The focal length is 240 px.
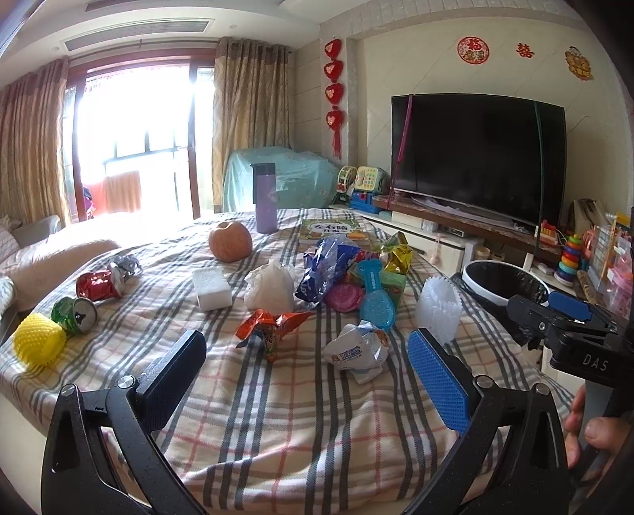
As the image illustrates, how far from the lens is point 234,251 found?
1.575 ft

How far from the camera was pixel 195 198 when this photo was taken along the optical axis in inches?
95.47

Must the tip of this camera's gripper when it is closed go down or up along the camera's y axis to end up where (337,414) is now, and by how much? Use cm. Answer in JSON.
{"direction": "down", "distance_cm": 10.0}

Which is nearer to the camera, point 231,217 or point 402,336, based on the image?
point 402,336

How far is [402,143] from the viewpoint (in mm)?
1361

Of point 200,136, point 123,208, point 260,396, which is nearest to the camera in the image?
point 260,396

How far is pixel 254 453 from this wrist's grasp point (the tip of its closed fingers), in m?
0.126

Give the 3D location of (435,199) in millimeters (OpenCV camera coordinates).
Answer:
(867, -411, 1429)

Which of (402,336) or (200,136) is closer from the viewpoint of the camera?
(402,336)

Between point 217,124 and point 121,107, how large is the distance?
2.032 m

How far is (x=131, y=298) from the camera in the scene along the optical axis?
32.9cm

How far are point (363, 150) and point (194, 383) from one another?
7.229ft

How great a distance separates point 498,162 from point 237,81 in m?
2.479

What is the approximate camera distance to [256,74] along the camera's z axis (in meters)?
2.090

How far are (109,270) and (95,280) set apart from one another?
3.5 centimetres

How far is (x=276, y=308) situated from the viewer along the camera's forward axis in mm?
309

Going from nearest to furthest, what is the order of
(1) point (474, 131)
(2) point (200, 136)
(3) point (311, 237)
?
1. (3) point (311, 237)
2. (1) point (474, 131)
3. (2) point (200, 136)

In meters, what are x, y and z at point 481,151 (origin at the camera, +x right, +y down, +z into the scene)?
(1.013, -0.630, 1.031)

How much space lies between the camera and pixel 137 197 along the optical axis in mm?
2957

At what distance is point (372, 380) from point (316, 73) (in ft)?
9.520

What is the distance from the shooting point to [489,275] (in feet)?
1.418

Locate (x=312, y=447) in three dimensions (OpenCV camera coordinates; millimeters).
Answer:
(6, 147, 152)

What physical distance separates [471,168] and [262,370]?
4.950 ft

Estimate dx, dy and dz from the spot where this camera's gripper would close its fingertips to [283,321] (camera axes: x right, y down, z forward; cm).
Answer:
(-2.1, 2.6, 10.9)

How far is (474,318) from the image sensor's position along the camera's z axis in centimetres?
29.1

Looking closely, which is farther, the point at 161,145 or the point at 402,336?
the point at 161,145

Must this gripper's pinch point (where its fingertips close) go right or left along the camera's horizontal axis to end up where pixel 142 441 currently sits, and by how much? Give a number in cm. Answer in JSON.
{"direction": "left", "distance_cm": 3.9}
